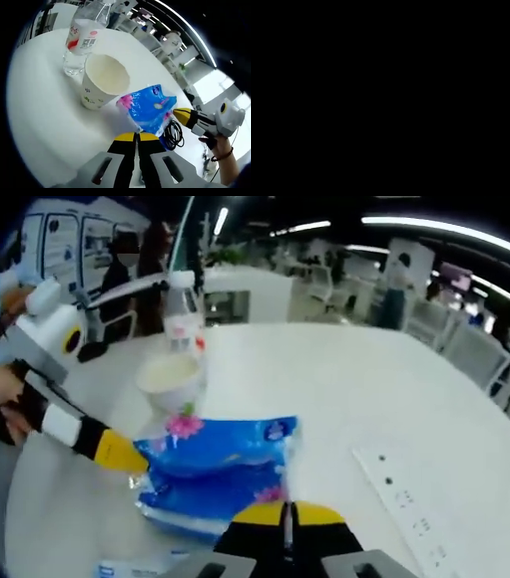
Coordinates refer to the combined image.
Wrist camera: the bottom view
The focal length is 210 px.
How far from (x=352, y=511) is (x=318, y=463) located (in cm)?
6.7

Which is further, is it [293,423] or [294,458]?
[294,458]

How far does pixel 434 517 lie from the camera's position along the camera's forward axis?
13.6 cm

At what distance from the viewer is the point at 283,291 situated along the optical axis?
1.80m

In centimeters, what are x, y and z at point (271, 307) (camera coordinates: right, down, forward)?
(13.9, -75.2, 187.2)

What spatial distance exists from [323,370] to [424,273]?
4581 millimetres

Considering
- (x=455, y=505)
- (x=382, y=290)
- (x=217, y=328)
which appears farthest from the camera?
(x=382, y=290)

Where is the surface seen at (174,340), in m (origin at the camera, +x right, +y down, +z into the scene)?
(-0.106, -0.061, 0.257)

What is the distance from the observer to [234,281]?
5.600 ft

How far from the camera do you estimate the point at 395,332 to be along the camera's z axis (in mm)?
666

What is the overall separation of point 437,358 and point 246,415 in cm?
68.3

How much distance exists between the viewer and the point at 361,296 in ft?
11.07

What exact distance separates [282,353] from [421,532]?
391mm

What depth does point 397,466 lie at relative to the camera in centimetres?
20.2

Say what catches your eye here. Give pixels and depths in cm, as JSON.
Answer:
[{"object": "white power strip", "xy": [416, 499], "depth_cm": 16.1}, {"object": "cup", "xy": [169, 380], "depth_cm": 21.0}, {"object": "blue tissue pack", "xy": [221, 447], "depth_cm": 15.6}]

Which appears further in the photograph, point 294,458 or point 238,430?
point 294,458

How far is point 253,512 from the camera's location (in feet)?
0.28

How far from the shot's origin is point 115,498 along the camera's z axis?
0.557ft
